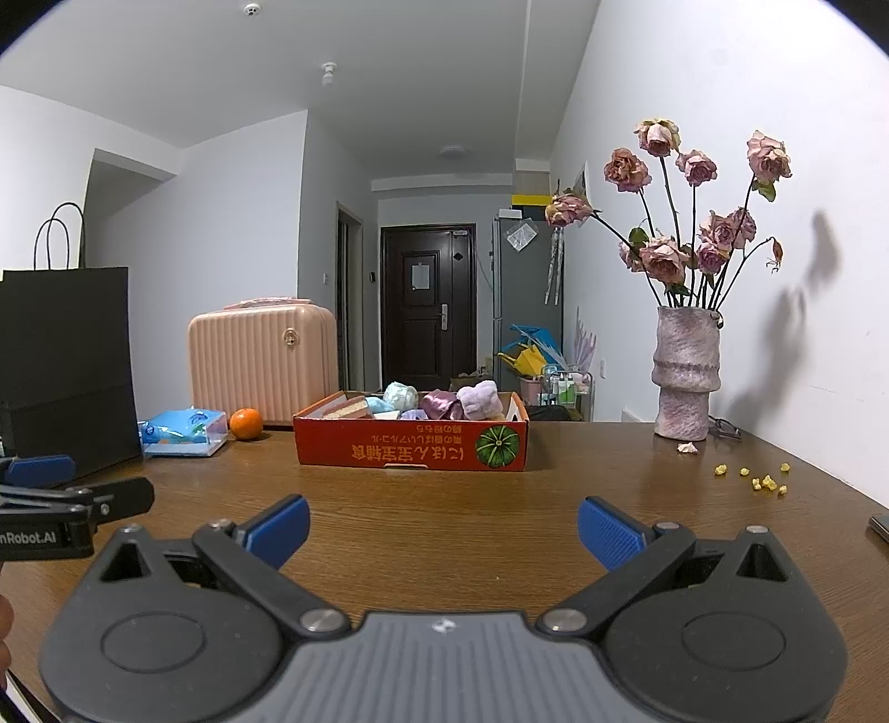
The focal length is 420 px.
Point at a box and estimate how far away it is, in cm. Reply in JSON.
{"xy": [467, 445], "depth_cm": 53.9}
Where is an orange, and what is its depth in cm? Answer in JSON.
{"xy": [245, 422], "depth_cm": 66.9}
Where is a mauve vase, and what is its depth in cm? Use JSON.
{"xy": [687, 355], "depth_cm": 61.9}
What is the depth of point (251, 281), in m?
2.82
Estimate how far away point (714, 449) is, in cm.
59.0
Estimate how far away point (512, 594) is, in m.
0.29
